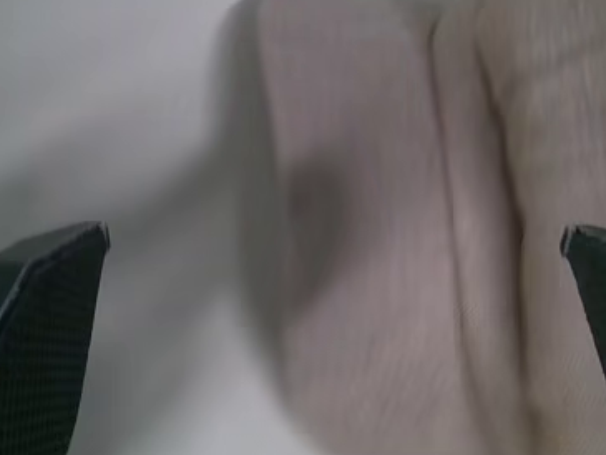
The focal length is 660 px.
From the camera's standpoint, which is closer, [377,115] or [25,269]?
[25,269]

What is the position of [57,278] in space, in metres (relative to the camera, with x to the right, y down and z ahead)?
(-0.030, 0.006, 0.078)

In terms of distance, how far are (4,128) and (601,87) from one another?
0.423 feet

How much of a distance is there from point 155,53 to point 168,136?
0.024 metres

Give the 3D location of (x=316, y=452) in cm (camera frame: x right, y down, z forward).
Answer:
(0.3, 5.4, 16.0)

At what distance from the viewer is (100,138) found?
14.6 centimetres

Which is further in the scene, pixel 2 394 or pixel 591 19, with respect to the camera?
pixel 591 19

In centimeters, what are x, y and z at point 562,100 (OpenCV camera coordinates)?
(5.8, -2.9, 15.4)

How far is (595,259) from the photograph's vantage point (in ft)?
0.329

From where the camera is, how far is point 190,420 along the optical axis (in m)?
0.140

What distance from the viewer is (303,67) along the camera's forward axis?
0.591ft

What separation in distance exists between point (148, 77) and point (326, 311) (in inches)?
2.88

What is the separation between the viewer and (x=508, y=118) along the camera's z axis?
0.165 meters

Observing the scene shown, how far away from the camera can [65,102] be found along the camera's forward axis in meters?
0.143

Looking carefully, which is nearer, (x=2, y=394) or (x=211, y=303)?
(x=2, y=394)

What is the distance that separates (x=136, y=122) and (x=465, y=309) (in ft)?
0.298

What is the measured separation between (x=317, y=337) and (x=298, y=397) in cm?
1.5

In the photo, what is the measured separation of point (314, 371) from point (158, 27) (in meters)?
0.097

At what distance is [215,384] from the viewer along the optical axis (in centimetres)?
14.7

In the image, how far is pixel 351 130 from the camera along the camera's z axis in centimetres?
17.3

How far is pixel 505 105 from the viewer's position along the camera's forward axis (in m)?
0.166
